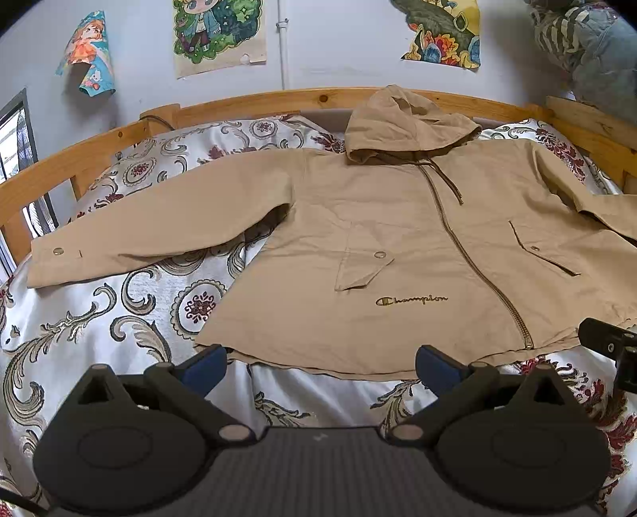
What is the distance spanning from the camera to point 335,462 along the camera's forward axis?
50 millimetres

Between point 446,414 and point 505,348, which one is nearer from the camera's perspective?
point 446,414

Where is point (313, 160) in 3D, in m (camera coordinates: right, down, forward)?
(-0.019, -0.241, 0.581)

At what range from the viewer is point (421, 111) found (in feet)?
2.017

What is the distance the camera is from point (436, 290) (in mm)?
308

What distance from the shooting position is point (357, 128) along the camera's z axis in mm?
541

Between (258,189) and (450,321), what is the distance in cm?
32.9

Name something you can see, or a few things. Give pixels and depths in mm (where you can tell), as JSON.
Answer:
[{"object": "tan hooded jacket", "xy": [398, 254], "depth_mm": 380}, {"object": "patterned bedspread", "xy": [119, 318], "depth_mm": 237}, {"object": "wooden bed rail", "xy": [254, 101], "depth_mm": 614}, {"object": "white pipe", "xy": [284, 43], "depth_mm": 578}, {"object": "curled cartoon poster", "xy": [85, 55]}]

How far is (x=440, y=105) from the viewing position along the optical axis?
0.612m

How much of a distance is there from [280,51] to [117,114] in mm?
528

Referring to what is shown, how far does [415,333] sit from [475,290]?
99mm

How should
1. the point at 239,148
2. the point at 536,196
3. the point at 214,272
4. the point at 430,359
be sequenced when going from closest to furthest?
the point at 430,359
the point at 214,272
the point at 536,196
the point at 239,148

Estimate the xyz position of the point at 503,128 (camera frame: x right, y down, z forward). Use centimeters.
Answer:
(45.5, -37.0, 56.7)

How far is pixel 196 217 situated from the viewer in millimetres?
371

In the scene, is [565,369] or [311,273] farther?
[311,273]

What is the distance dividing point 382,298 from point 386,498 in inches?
10.53

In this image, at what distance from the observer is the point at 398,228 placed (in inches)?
17.04

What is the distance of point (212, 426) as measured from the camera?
61 mm
